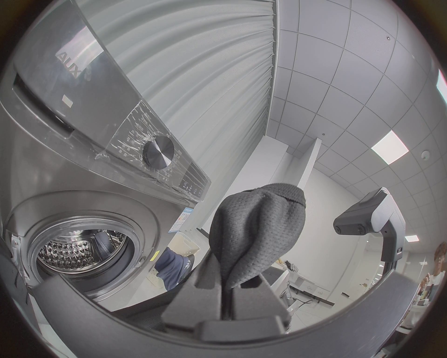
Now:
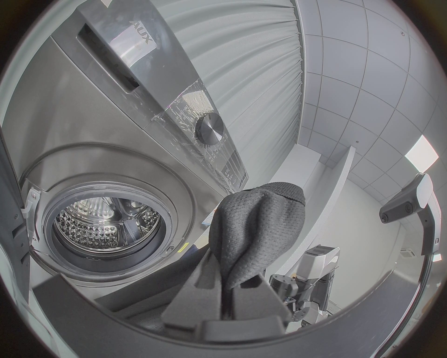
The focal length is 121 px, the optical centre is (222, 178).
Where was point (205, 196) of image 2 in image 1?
[166, 210]
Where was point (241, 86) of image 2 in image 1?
[206, 81]
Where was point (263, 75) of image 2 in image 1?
[231, 70]
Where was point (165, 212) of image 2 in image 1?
[129, 231]
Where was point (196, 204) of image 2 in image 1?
[159, 219]
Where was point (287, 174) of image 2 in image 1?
[256, 165]
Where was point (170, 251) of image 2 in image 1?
[143, 261]
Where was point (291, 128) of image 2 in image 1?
[259, 121]
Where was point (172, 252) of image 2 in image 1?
[145, 262]
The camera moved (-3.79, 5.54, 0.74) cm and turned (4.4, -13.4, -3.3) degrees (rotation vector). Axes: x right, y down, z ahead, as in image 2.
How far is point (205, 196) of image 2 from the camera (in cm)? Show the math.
Match in image 1: (166, 210)
Lens distortion: too large to triangulate
Depth by eye ≈ 31.7 cm
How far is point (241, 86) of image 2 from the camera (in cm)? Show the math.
Match in image 1: (206, 81)
Lens distortion: too large to triangulate
Depth by eye ≈ 78.7 cm
